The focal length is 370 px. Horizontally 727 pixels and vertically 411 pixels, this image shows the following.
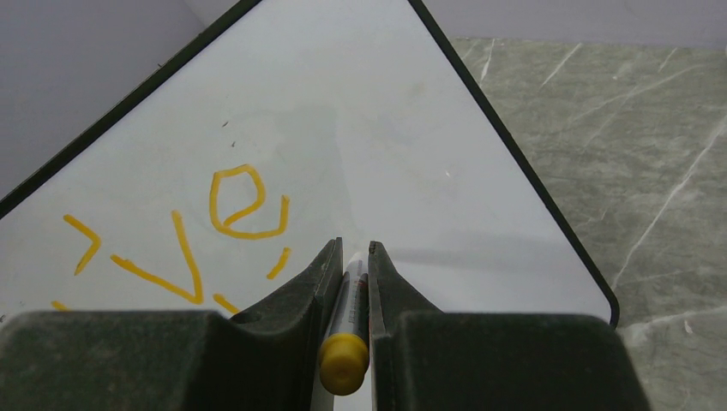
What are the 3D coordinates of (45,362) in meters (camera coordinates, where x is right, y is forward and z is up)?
(-0.028, 0.031, -0.014)

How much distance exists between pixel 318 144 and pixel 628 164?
27.8 cm

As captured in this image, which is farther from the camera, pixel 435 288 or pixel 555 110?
pixel 555 110

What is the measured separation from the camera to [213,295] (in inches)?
7.88

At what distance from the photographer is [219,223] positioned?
19.3cm

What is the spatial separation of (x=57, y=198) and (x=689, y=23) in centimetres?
48.5

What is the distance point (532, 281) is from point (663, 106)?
23.1 centimetres

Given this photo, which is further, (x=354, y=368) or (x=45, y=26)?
(x=45, y=26)

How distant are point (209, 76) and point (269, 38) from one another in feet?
0.113

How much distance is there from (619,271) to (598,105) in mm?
161

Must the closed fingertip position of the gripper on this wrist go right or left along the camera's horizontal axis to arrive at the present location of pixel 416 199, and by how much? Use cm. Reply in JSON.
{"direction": "right", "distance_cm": 3.1}

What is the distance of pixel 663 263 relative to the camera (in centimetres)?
27.6

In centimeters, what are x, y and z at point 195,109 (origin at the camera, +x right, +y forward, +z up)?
(-8.5, 18.1, 4.6)

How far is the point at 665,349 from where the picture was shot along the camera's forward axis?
0.254 m

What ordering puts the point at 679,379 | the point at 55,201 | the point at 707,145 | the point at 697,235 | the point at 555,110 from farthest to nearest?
the point at 555,110 > the point at 707,145 > the point at 697,235 > the point at 679,379 > the point at 55,201

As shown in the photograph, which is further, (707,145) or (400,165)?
(707,145)

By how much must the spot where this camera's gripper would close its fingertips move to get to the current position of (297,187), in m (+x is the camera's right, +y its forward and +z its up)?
(-0.032, 0.046, 0.027)

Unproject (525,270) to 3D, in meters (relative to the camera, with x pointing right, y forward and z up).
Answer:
(0.094, 0.225, -0.040)

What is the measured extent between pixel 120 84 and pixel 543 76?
66.3cm

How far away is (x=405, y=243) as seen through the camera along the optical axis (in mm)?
210

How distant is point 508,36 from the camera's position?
1.386 feet

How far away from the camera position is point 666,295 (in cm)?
26.7

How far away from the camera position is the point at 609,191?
0.312m

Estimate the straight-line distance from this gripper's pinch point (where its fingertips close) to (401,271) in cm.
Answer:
7.1

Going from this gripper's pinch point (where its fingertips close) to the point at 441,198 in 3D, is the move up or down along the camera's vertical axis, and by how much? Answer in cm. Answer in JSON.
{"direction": "up", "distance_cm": 2.2}

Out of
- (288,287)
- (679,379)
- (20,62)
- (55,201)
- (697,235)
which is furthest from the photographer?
(20,62)

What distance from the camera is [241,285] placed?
7.93 inches
